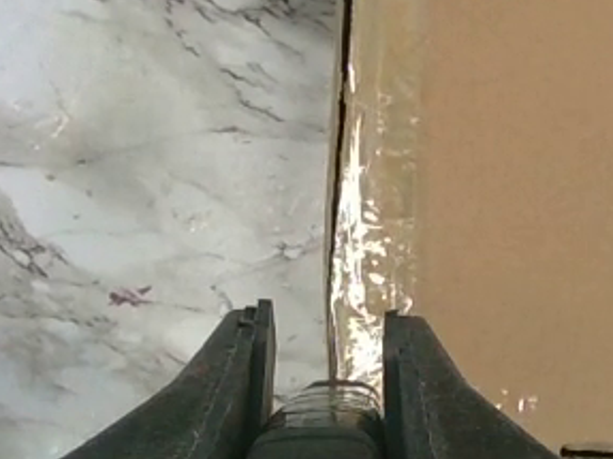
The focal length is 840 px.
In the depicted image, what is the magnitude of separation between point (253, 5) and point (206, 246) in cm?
9.1

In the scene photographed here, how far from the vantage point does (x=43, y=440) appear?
0.944 feet

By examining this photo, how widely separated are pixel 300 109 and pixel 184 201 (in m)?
0.053

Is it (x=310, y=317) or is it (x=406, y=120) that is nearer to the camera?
(x=406, y=120)

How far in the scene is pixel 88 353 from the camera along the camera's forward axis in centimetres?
29.2

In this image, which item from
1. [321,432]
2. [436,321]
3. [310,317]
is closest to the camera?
[321,432]

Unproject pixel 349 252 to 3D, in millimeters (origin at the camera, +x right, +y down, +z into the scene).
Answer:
(12, 7, 239)

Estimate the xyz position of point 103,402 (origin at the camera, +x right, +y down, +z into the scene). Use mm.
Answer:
(-68, 59, 289)

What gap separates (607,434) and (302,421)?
148 mm

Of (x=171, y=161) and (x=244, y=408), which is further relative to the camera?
(x=171, y=161)

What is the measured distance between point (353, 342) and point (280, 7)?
0.138 metres

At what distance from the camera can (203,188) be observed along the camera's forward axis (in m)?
0.300

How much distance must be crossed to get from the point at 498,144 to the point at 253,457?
0.163 meters

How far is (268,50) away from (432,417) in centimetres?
23.2

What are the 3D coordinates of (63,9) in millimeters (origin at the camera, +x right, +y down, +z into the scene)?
(-89, -81, 314)

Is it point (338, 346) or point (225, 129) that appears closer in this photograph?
point (338, 346)

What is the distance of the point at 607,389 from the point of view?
22.7cm

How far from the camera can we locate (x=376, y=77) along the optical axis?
9.58 inches

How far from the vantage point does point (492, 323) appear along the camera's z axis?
0.762 ft

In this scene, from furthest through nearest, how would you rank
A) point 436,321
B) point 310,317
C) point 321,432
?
point 310,317
point 436,321
point 321,432

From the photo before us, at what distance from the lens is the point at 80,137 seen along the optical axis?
305mm

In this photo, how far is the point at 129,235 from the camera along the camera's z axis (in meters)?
0.299

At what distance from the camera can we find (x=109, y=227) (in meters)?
0.299
